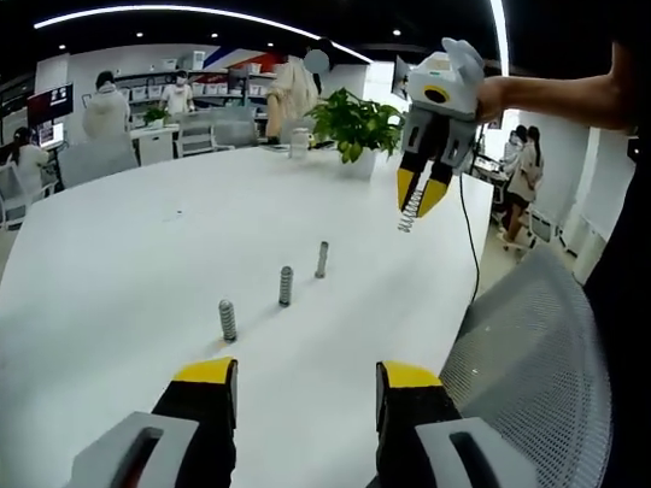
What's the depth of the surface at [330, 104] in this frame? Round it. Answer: Approx. 88 centimeters.
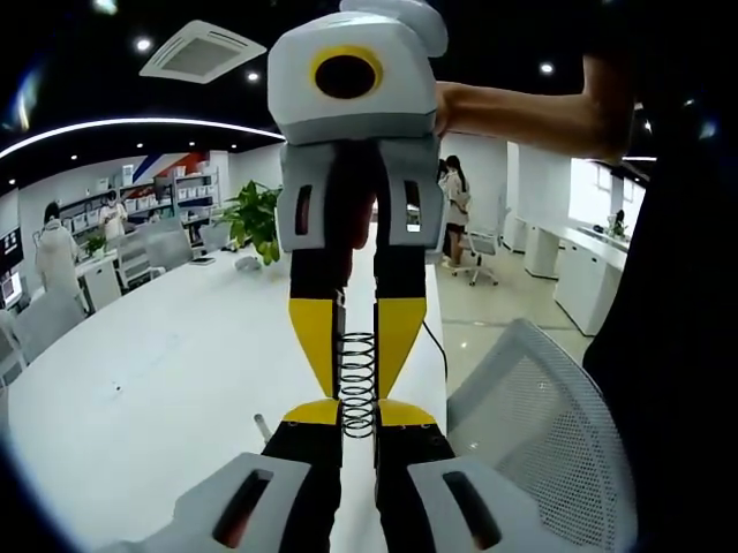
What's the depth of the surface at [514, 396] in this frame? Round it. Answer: Approx. 23 centimeters.
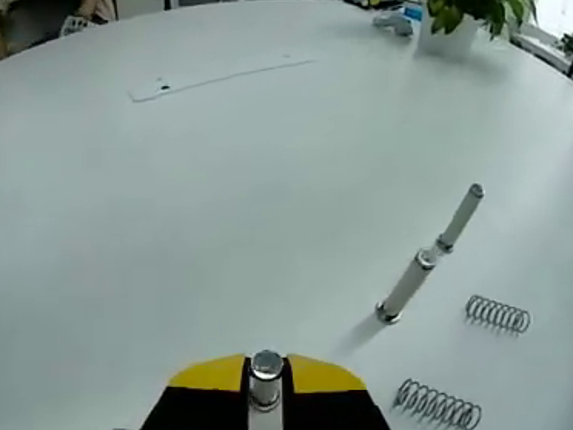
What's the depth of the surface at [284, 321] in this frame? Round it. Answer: Approx. 18 centimeters.
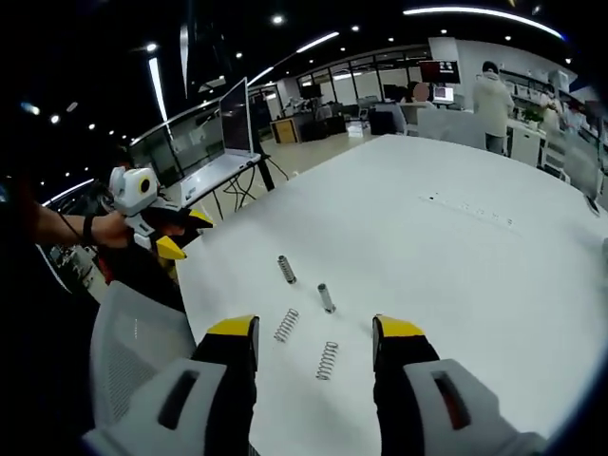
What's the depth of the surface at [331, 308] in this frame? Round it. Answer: Approx. 27 centimeters.
